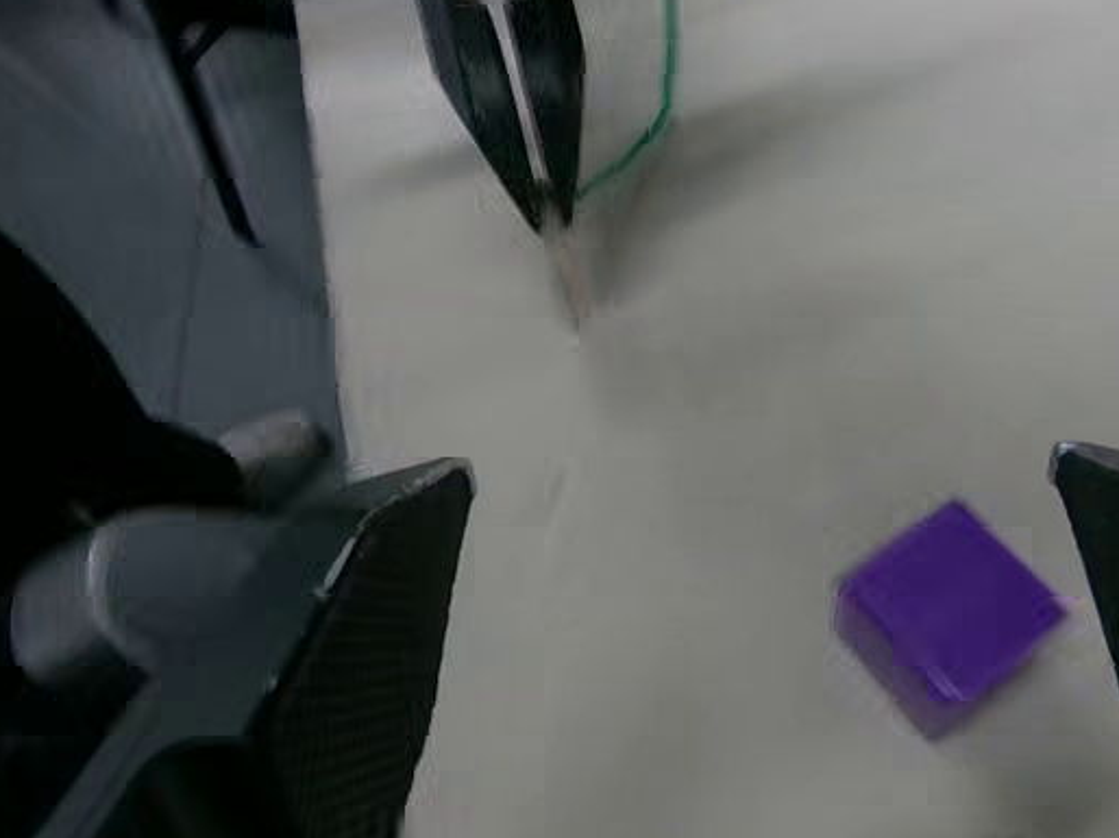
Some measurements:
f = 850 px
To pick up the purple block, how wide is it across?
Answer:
roughly 3.5 centimetres
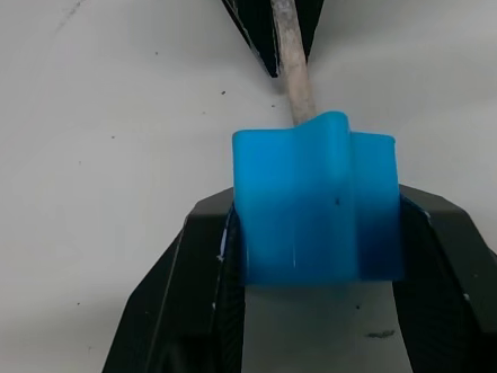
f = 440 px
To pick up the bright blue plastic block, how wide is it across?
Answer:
roughly 3.0 centimetres
